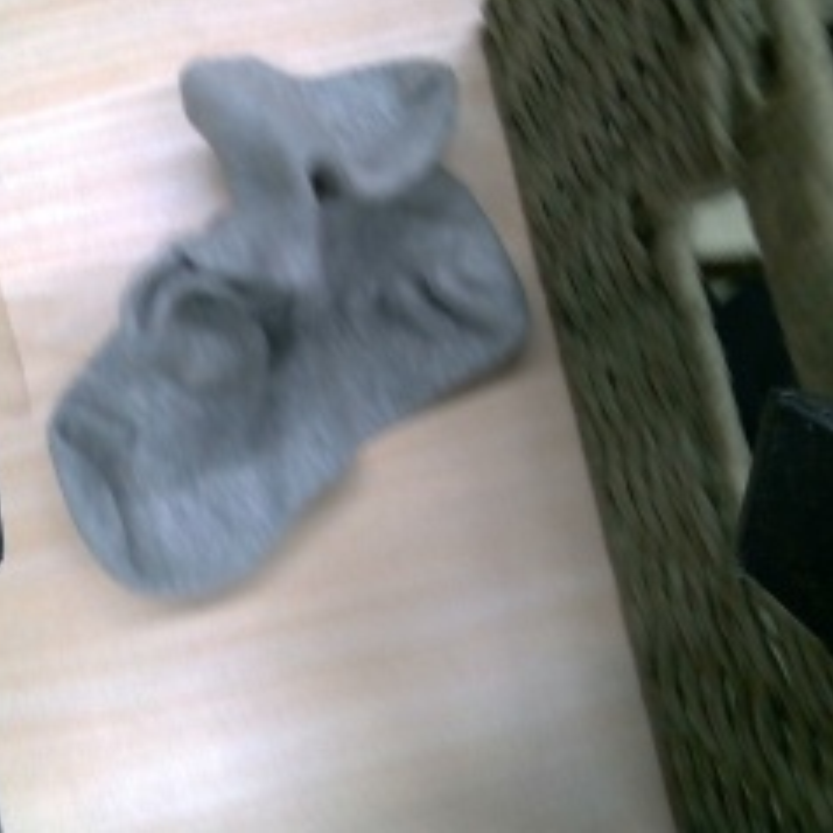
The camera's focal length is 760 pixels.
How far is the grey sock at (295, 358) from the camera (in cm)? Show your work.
Actual size ≈ 16.4 cm
Edges: (204, 597), (410, 61)
Apparent size = √((410 - 204)² + (597 - 61)²) = 574 px
Distance = focal length × actual size / apparent size = 760 × 16.4 / 574 = 21.7 cm
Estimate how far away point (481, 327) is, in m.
0.216
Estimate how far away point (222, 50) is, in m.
0.228
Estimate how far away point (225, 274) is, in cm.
20.5
